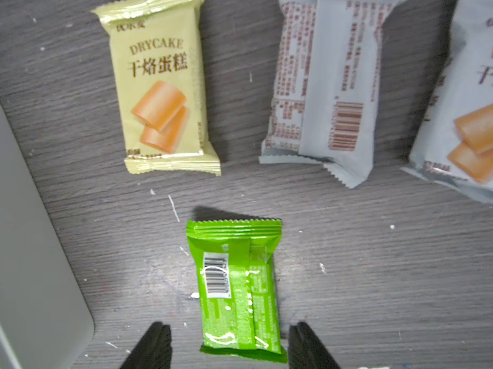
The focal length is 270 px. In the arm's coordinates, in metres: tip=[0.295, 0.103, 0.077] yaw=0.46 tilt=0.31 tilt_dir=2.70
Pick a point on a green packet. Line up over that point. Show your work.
Green packet: pixel (230, 246)
Where the gripper would land: (259, 256)
Gap right in the image ≈ -0.017 m
Gap up in the image ≈ 0.003 m
Image right, in the arm's axes = (cos(yaw), sin(yaw)) = (cos(0.46), sin(0.46)) = (0.896, 0.444)
Image up, in the arm's axes = (-sin(yaw), cos(yaw)) = (-0.444, 0.896)
Move = gap right · image right + gap up · image up = -0.017 · (0.896, 0.444) + 0.003 · (-0.444, 0.896) = (-0.017, -0.005) m
New position = tip + move = (0.295, 0.103) + (-0.017, -0.005) = (0.278, 0.098) m
Length of the move = √((-0.017)² + (-0.005)²) = 0.018 m
Lined up before moving (within 0.02 m)? 0.018 < 0.02, so yes
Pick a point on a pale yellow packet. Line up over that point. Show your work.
Pale yellow packet: pixel (150, 24)
Where the gripper would land: (259, 256)
Gap right in the image ≈ -0.054 m
Gap up in the image ≈ 0.109 m
Image right, in the arm's axes = (cos(yaw), sin(yaw)) = (cos(0.46), sin(0.46)) = (0.896, 0.444)
Image up, in the arm's axes = (-sin(yaw), cos(yaw)) = (-0.444, 0.896)
Move = gap right · image right + gap up · image up = -0.054 · (0.896, 0.444) + 0.109 · (-0.444, 0.896) = (-0.097, 0.074) m
New position = tip + move = (0.295, 0.103) + (-0.097, 0.074) = (0.198, 0.177) m
Length of the move = √((-0.097)² + 0.074²) = 0.122 m
Lined up before moving (within 0.02 m)? 0.122 ≥ 0.02, so no
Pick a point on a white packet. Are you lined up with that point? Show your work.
White packet: pixel (335, 9)
Where the gripper would land: (259, 256)
Gap right in the image ≈ 0.030 m
Gap up in the image ≈ 0.111 m
Image right, in the arm's axes = (cos(yaw), sin(yaw)) = (cos(0.46), sin(0.46)) = (0.896, 0.444)
Image up, in the arm's axes = (-sin(yaw), cos(yaw)) = (-0.444, 0.896)
Move = gap right · image right + gap up · image up = 0.030 · (0.896, 0.444) + 0.111 · (-0.444, 0.896) = (-0.022, 0.113) m
New position = tip + move = (0.295, 0.103) + (-0.022, 0.113) = (0.273, 0.216) m
Length of the move = √((-0.022)² + 0.113²) = 0.115 m
Lined up (within 0.02 m)? 0.115 ≥ 0.02, so no
